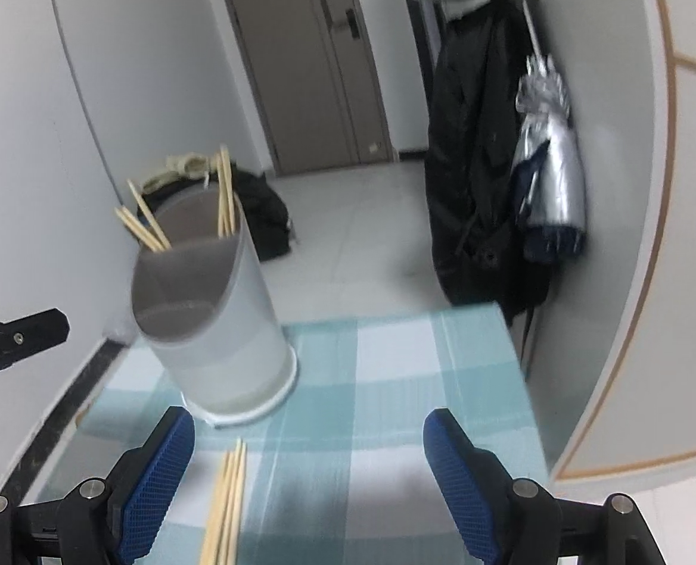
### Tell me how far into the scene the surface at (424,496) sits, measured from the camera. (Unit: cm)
20.8

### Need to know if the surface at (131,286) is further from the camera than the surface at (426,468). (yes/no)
yes

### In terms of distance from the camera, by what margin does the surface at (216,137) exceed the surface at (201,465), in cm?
168.1

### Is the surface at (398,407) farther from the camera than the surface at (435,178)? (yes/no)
no

